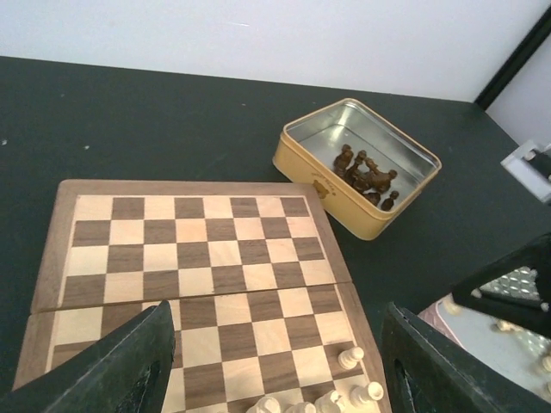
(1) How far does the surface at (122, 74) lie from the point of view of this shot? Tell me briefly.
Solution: About 53.3 cm from the camera.
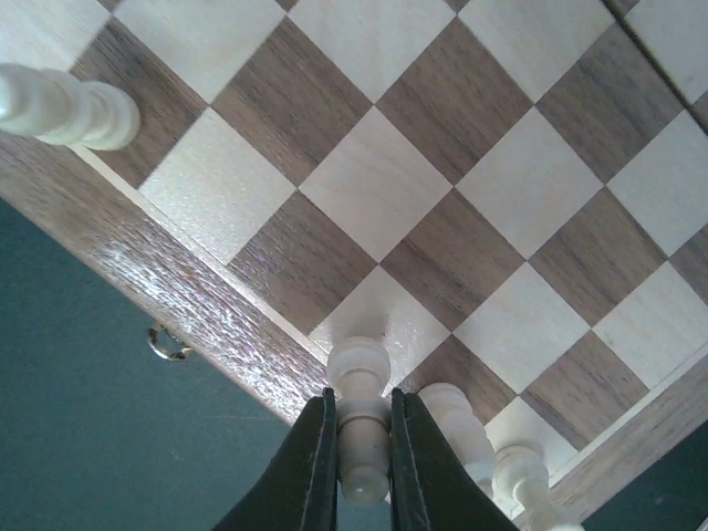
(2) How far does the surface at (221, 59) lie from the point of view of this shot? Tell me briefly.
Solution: About 10.8 cm from the camera.
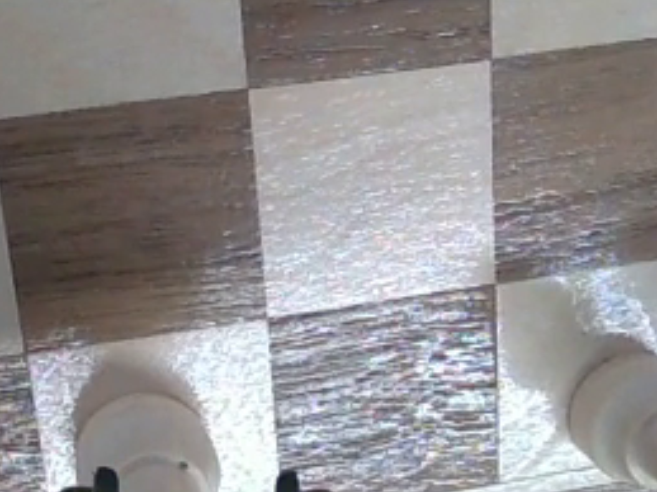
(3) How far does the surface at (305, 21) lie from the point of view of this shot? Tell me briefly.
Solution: About 11.7 cm from the camera.
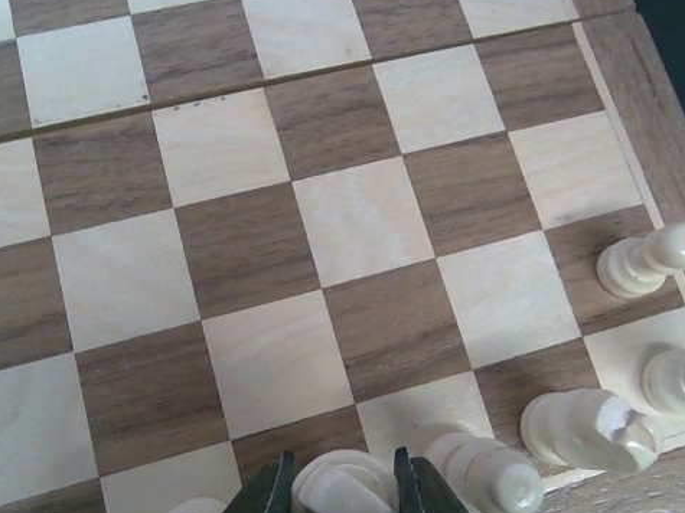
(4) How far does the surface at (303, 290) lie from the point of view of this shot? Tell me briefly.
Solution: About 14.1 cm from the camera.
